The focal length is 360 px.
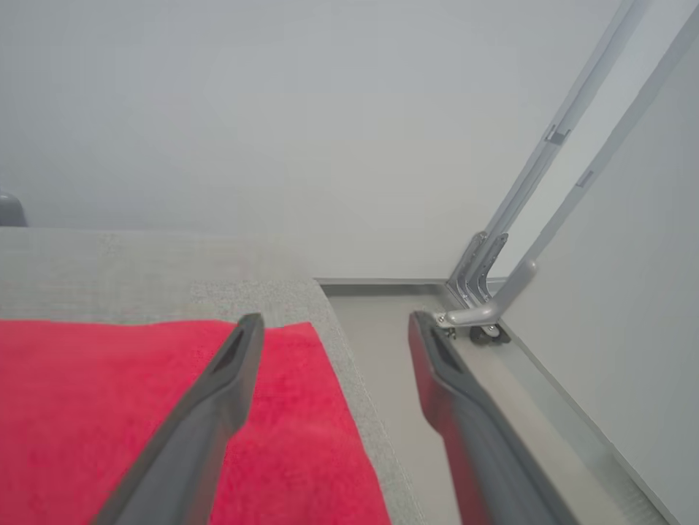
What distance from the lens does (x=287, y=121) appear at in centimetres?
59.2

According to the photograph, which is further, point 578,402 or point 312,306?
point 578,402

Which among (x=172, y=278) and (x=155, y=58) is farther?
(x=155, y=58)

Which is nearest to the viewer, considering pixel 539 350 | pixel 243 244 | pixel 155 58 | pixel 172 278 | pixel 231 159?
pixel 172 278

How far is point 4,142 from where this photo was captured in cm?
46.8

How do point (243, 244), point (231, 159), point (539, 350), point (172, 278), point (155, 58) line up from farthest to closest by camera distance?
point (539, 350), point (231, 159), point (155, 58), point (243, 244), point (172, 278)

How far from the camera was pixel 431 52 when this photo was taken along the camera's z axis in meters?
0.603

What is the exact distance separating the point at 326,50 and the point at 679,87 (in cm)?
52.5

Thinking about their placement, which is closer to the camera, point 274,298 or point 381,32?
point 274,298

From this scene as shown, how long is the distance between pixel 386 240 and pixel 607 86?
19.89 inches

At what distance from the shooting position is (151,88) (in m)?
0.499

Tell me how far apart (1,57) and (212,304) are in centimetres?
44.3

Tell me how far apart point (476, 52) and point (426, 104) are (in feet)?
0.357

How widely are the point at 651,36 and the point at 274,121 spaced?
68.2cm

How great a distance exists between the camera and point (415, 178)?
73.5 cm

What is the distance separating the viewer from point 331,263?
0.796 meters

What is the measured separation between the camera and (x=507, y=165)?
79.4 cm

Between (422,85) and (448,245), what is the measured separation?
377 mm

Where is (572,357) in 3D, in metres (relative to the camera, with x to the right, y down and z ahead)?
(0.417, 0.178, 0.681)

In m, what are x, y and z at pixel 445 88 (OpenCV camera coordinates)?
(0.163, -0.296, 0.645)

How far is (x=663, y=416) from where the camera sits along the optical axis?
1.785 ft

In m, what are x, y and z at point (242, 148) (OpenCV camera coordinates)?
(-0.173, -0.184, 0.590)

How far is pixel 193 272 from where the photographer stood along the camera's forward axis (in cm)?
31.7
